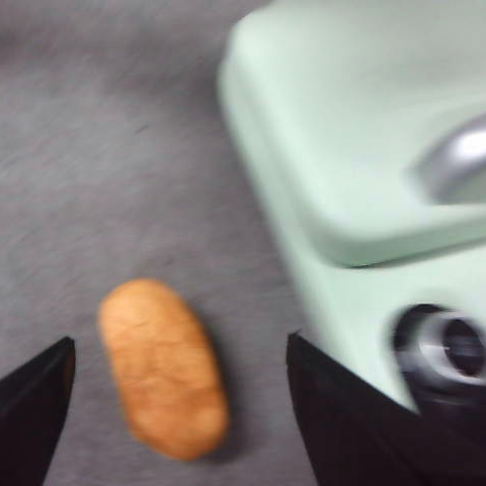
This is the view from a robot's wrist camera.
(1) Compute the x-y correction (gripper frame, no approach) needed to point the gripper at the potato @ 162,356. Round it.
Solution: Left 0.01 m / down 0.06 m
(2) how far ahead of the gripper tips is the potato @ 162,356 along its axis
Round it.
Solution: About 0.08 m
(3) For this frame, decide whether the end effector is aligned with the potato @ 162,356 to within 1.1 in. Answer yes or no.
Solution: No
